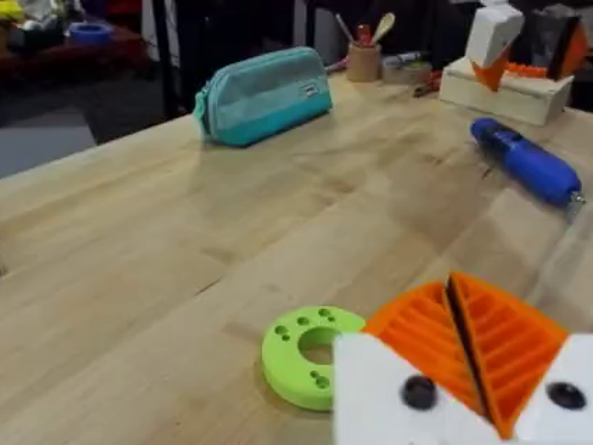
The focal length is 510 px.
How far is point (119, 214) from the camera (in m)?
0.51
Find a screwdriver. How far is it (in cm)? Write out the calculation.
Pixel: (546, 174)
Edge pixels: (517, 180), (539, 147)
Size in pixels = sqrt((539 - 517)^2 + (180 - 147)^2) = 40 px
Real size ≈ 4.4 cm
Depth = focal length * real size / size in pixels = 510 * 4.4 / 40 = 56.1 cm
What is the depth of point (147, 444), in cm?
31.2
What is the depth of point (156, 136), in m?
0.64
